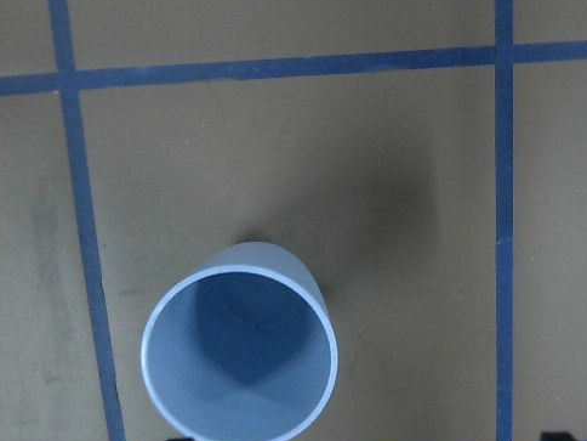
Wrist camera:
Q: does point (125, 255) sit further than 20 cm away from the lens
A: yes
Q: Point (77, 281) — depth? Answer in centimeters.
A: about 32.6 cm
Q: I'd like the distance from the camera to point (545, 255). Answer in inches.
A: about 12.5 in
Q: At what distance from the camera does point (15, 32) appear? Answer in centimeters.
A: about 30.3 cm
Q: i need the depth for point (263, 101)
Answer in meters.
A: about 0.307 m
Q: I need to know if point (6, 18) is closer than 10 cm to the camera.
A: no
